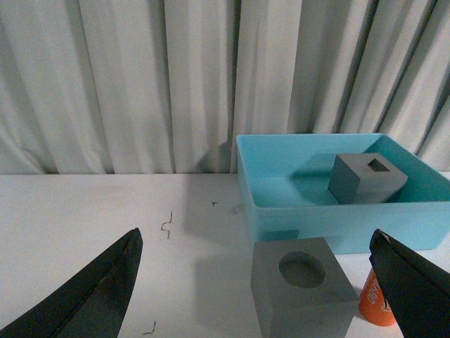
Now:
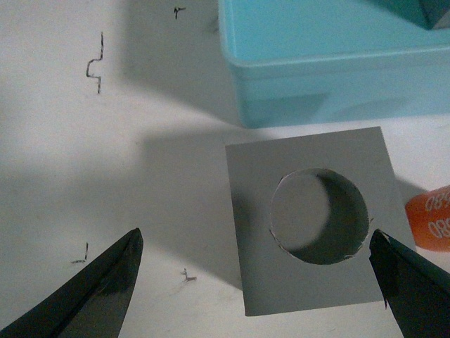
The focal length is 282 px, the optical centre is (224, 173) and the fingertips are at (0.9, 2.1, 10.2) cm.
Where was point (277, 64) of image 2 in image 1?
[276, 209]
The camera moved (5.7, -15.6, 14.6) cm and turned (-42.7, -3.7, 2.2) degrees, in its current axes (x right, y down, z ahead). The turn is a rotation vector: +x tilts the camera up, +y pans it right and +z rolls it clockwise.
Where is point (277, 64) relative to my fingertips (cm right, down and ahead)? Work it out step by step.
Same point in image 1: (276, 209)
Lens distortion: small
With the camera's turn undone = (276, 209) rotated by (42.7, 3.7, -2.2) degrees = (307, -32)
Disparity in y = -32 - 64 = -96 px
Pixels from centre = -32 - 173 = -205 px
Depth = (focal length * move down - pixels from centre * move ahead) / disparity = (282 * (-15.6) - (-205) * 14.6) / (-96) = (-4399.2 - (-2993)) / (-96) = -1406.2 / (-96) = 14.6 cm
Right of the camera = (x - centre x) * depth / focal length = (277 - 224) * 14.6 / 282 = 2.7 cm
Down from the camera = (y - centre y) * depth / focal length = (64 - 173) * 14.6 / 282 = -5.6 cm
Offset = (right, down, depth) - fingertips = (2.7, -5.6, 14.6) - (0.9, 2.1, 10.2) = (1.8, -7.7, 4.4) cm
Is that point where the fingertips would close? no
